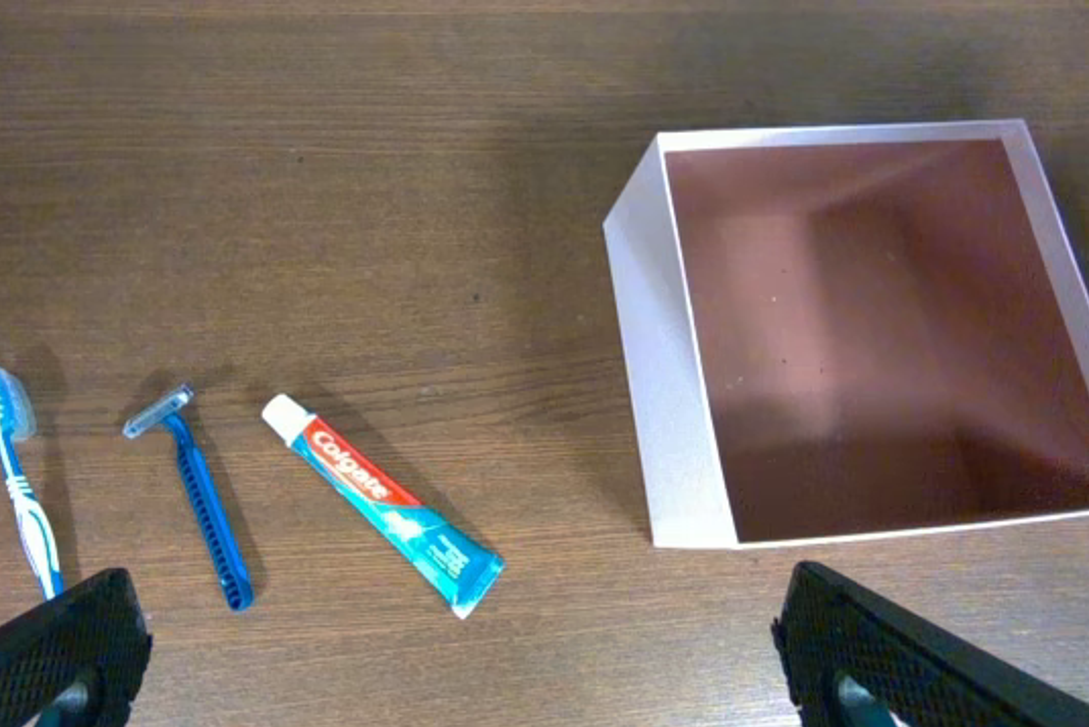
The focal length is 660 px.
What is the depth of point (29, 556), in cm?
31.7
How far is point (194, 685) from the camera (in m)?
0.318
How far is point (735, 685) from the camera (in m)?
0.335
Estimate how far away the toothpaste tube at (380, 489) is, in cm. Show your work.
Physical span ~ 14.1 cm
Endpoints: (287, 396), (484, 593)
Apparent span = sqrt((484 - 287)**2 + (593 - 396)**2) = 279 px
Depth = focal length * physical span / apparent span = 660 * 14.1 / 279 = 33.4 cm
